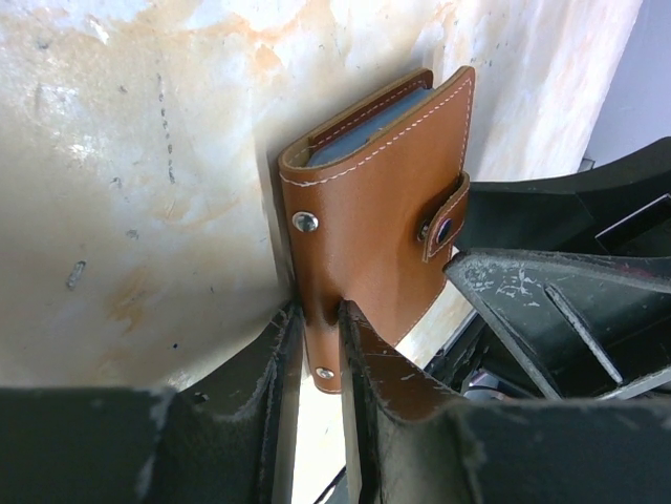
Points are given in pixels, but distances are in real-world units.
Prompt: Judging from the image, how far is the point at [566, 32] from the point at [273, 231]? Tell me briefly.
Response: Approximately 24.7 cm.

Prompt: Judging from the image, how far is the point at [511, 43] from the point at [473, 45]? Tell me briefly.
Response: Approximately 4.3 cm.

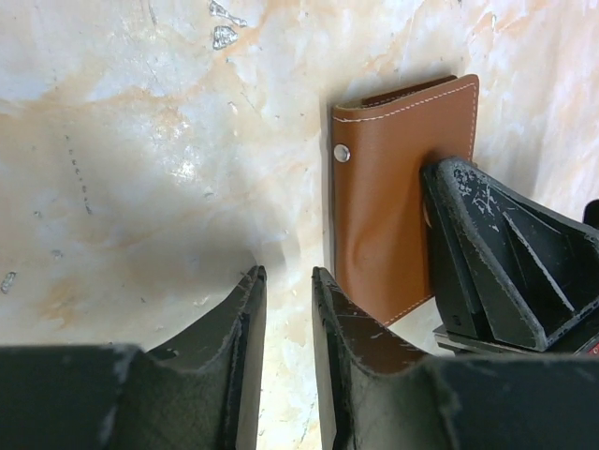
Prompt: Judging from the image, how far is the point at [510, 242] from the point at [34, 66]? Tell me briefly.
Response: Approximately 17.5 cm.

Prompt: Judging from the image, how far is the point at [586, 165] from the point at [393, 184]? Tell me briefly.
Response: Approximately 26.9 cm.

